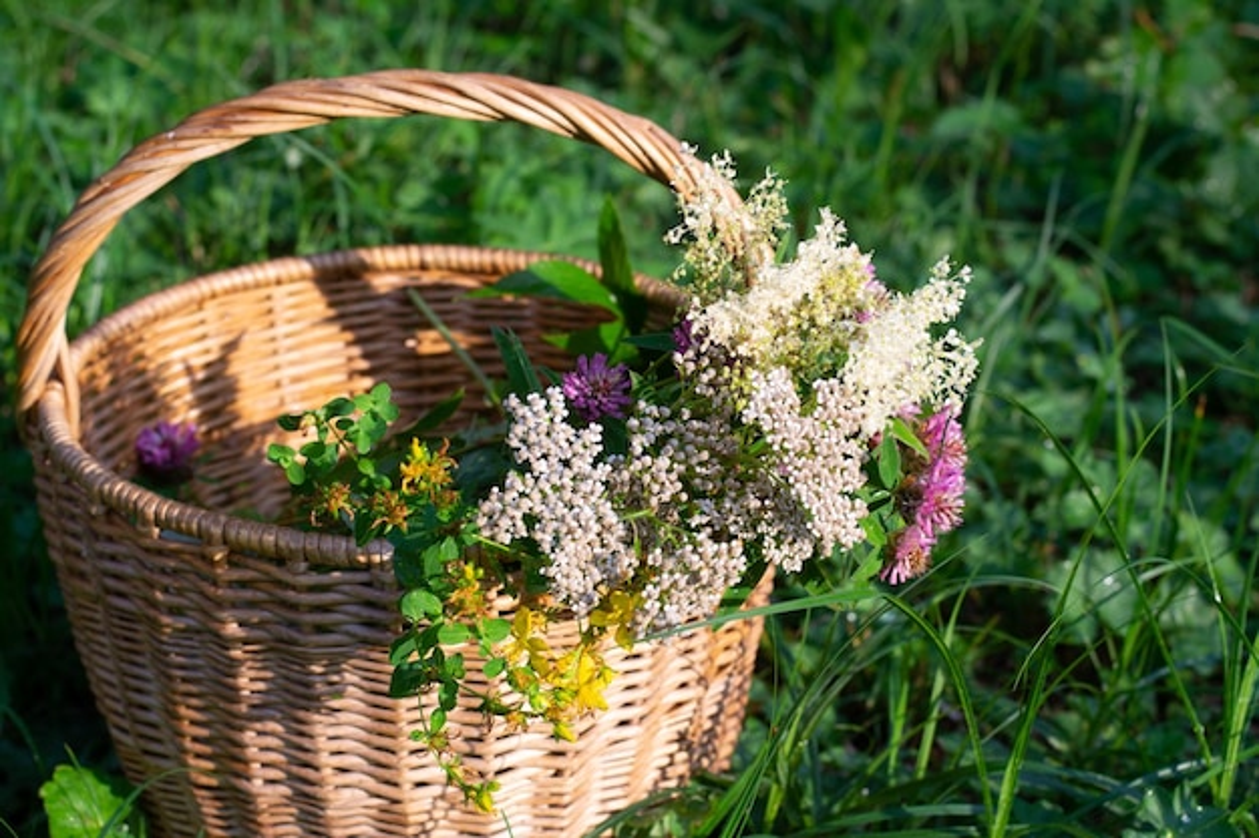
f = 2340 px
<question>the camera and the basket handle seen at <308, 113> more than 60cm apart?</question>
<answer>Yes</answer>
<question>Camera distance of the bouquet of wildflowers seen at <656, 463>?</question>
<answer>~82.8cm</answer>
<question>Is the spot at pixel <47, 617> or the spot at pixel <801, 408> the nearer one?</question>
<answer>The spot at pixel <801, 408></answer>
